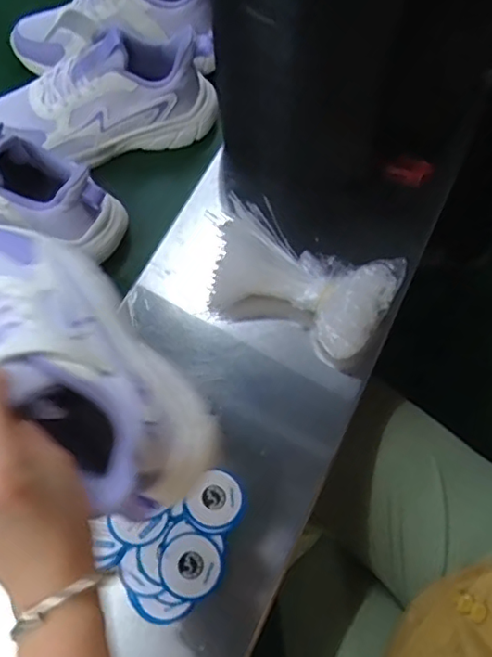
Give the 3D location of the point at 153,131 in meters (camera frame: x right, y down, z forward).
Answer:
(-0.100, -0.210, 0.611)

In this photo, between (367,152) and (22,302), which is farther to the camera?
(367,152)

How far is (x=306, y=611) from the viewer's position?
59.6 centimetres

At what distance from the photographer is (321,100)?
20.33 inches

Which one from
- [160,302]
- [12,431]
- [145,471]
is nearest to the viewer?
[12,431]

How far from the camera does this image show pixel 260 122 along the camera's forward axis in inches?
22.01

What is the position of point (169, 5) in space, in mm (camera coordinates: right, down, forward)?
(-82, -342, 608)

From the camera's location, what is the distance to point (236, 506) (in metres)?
0.454

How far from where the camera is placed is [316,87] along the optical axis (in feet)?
1.674

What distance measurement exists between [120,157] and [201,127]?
3.85 inches

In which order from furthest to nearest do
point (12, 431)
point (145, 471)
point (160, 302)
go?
point (160, 302) → point (145, 471) → point (12, 431)

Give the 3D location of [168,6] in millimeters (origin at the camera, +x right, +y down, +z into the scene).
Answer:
(-83, -340, 608)

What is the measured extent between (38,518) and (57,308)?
14.6cm

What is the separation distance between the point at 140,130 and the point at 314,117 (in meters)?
0.190

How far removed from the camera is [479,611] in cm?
35.9

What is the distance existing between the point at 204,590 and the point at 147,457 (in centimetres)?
15.4

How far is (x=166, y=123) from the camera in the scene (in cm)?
60.7

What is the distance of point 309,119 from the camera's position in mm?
538

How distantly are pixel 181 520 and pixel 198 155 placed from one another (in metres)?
0.401

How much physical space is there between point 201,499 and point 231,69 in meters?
0.380

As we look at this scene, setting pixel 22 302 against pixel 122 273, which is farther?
pixel 122 273

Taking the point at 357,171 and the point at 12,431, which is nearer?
the point at 12,431

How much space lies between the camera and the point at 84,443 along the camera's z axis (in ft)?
1.290
